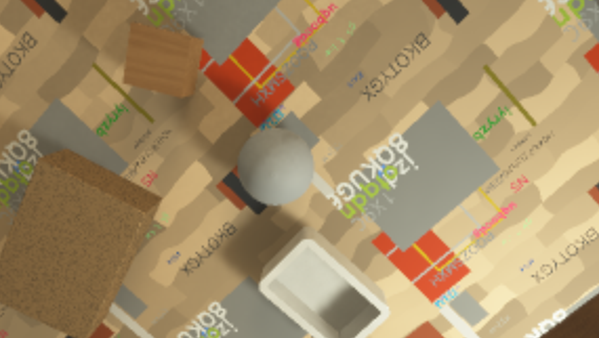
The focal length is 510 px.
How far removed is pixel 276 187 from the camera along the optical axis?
362 mm

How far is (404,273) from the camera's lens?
1.419 feet

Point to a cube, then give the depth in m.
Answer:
(162, 61), 0.362 m

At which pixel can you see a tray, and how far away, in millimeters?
(324,292), 435 millimeters

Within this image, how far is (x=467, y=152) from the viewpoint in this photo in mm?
411

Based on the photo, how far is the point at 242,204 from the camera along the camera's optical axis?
0.425 m

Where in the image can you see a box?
(72, 244)

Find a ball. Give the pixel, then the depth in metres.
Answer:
[276, 166], 0.358 metres

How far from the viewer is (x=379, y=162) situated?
415 mm

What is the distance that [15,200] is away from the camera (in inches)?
16.90

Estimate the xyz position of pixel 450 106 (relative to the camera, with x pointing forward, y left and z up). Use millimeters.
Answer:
(404, -119, 48)

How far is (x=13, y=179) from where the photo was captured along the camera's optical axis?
42.6 cm

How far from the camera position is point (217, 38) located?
0.399 meters

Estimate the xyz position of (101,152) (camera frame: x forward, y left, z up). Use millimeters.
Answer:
(419, 163, 13)
